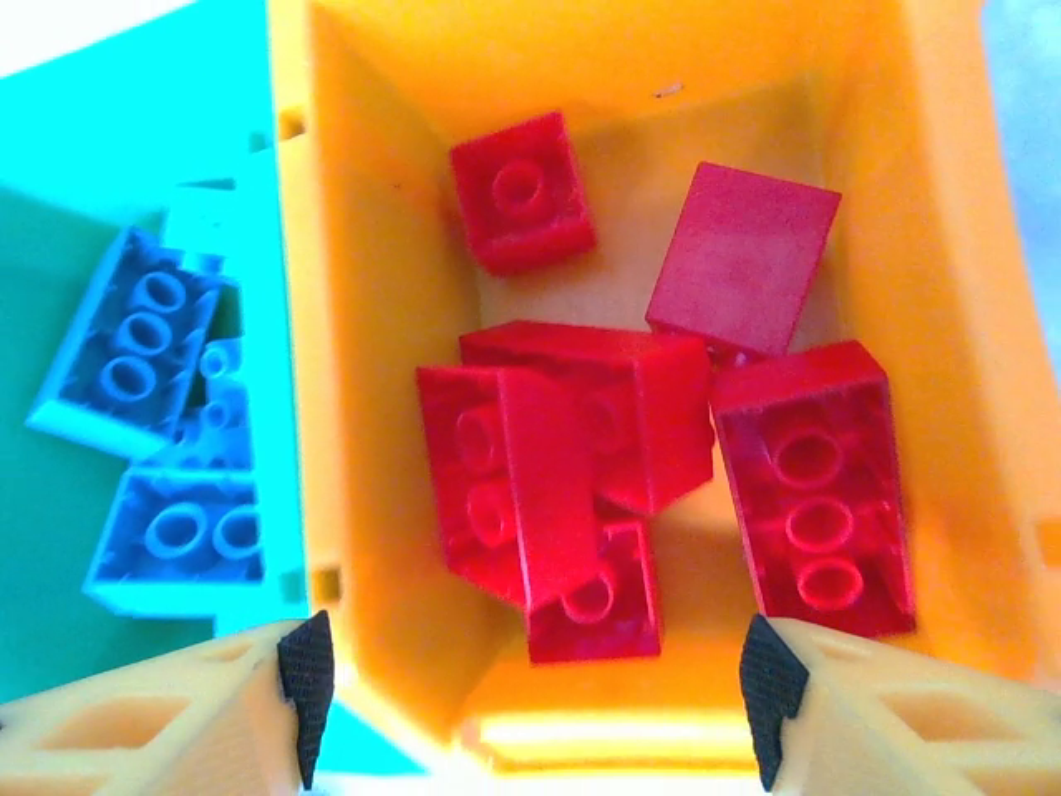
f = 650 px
The red lego near [521, 194] is roughly 3.1 centimetres across.
In this image, the depth of the blue brick near [111, 397] is roughly 18.0 centimetres.
